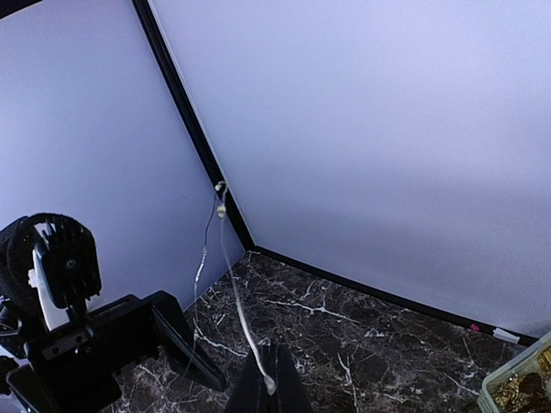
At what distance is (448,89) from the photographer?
1.078 ft

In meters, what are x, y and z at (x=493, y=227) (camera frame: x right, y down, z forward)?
(0.370, 0.033, 0.384)

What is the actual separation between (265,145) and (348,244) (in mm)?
300

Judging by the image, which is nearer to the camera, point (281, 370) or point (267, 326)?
point (281, 370)

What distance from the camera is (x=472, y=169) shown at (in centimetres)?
36.7

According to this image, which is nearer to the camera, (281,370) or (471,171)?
(281,370)

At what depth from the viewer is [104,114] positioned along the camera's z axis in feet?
2.054

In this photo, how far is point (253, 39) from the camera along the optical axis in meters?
0.497

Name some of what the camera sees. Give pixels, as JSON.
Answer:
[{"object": "thin wire light string", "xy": [231, 275]}]

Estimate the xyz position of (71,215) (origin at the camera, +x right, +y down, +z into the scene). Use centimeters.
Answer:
(-47.6, 2.0, 60.6)

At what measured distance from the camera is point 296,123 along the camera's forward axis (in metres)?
0.563

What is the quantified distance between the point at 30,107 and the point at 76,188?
225mm

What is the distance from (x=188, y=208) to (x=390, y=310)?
0.614 m

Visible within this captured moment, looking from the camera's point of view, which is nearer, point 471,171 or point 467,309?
point 471,171

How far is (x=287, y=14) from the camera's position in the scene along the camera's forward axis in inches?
16.47

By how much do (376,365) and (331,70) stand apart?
0.561 metres

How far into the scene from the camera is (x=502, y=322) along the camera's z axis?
453mm

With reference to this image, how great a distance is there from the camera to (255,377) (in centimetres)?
7.0
